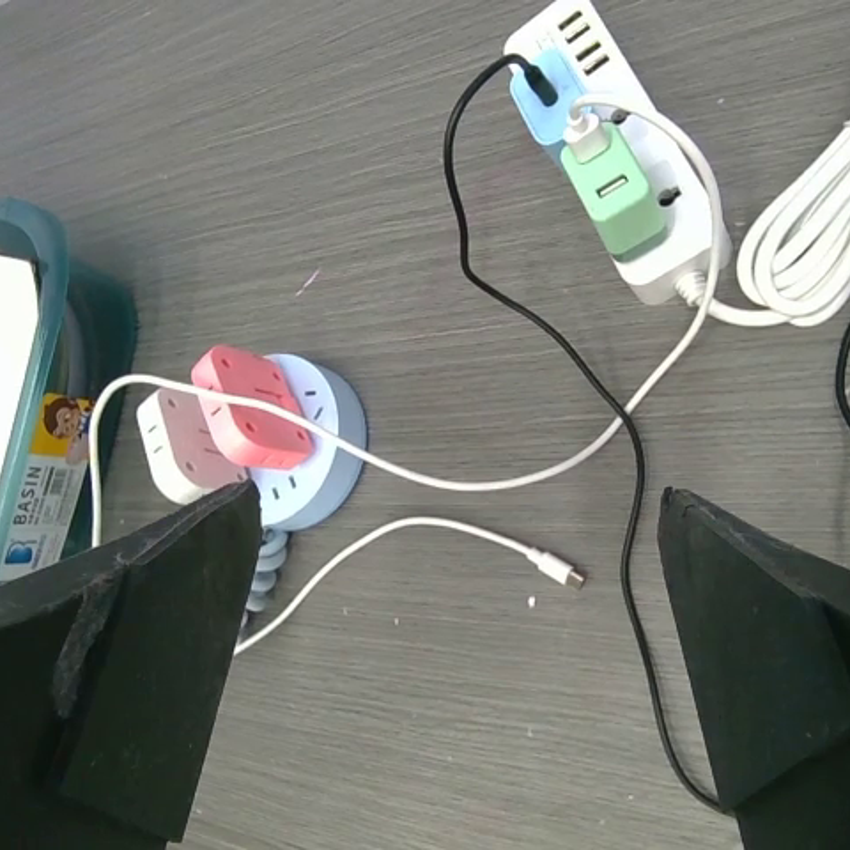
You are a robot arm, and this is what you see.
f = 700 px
The plug at (x=599, y=163) is located 0.182 metres from the end effector's fingertips.
